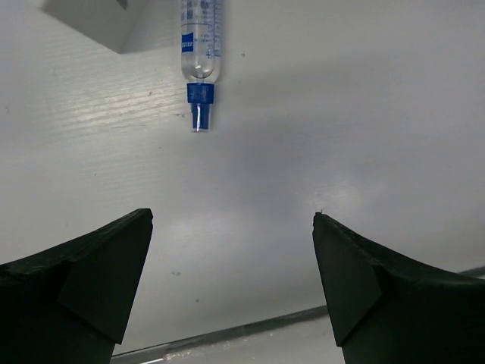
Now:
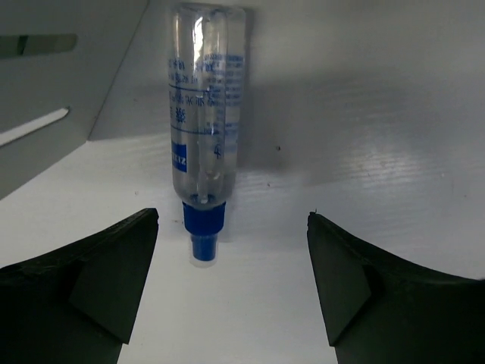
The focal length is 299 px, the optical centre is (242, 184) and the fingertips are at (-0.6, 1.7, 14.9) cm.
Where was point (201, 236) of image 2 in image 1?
[199, 104]
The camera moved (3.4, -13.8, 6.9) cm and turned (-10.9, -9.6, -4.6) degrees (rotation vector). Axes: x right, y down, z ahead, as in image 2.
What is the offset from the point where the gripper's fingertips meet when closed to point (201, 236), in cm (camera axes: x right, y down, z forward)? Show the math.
Match in image 1: (199, 104)
Lens distortion: small
Without the rotation = (199, 104) rotated by (10.9, 9.6, 4.6) degrees = (258, 38)
Shift in y = 38 - 236 = -198 px
Pixels from centre = 38 - 184 = -146 px
Depth = (focal length * move down - pixels from centre * move ahead) / shift = (299 * (-13.8) - (-146) * 6.9) / (-198) = (-4126.2 - (-1007.4)) / (-198) = -3118.8 / (-198) = 15.8 cm
Right of the camera = (x - centre x) * depth / focal length = (201 - 242) * 15.8 / 299 = -2.2 cm
Down from the camera = (y - centre y) * depth / focal length = (236 - 184) * 15.8 / 299 = 2.7 cm
Offset = (right, down, depth) - fingertips = (-2.2, 2.7, 15.8) - (-0.6, 1.7, 14.9) = (-1.6, 1.0, 0.9) cm
If I closed now, would that point be between the fingertips? maybe
